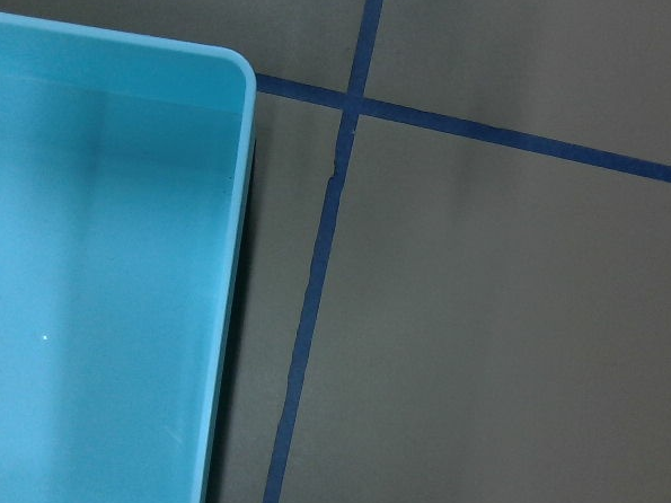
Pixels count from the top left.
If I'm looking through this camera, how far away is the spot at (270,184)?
Around 32.2 cm.
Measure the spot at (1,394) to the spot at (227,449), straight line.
Around 14.3 cm.
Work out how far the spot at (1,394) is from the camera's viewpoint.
Around 32.4 cm.
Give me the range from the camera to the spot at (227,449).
Around 33.5 cm.
